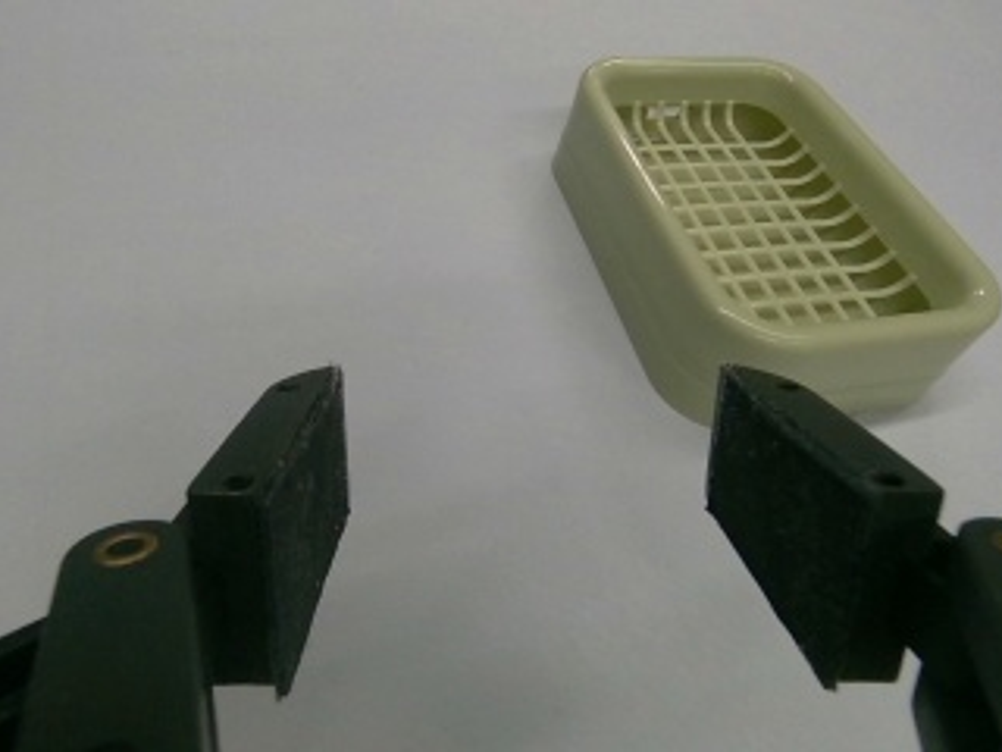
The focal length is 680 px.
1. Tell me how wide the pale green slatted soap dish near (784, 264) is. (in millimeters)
Around 129 millimeters
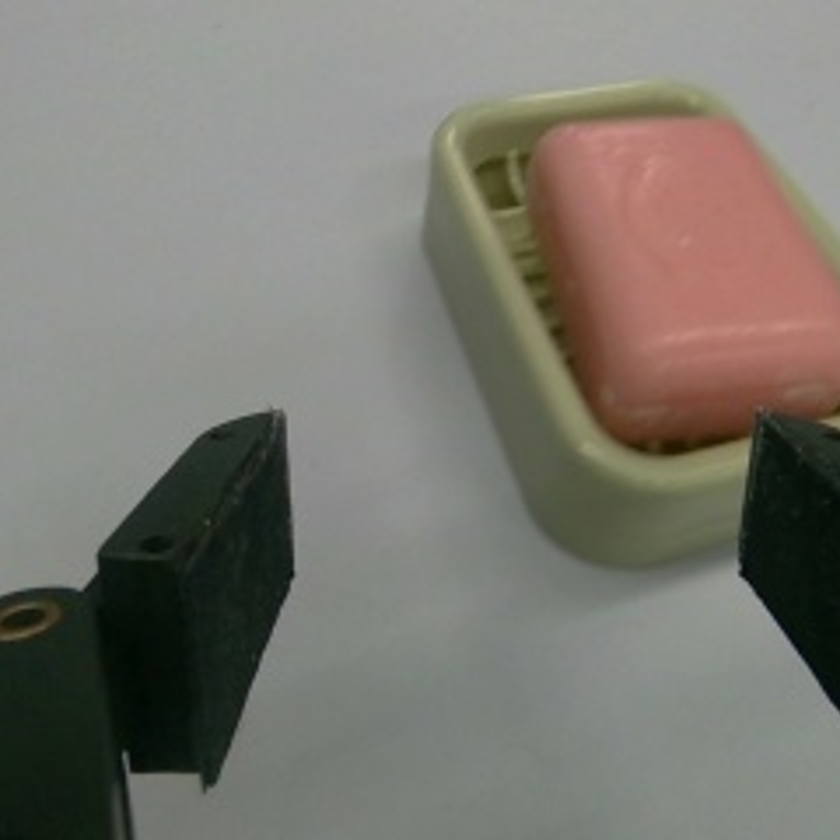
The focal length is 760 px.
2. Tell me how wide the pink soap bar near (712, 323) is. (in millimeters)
Around 54 millimeters
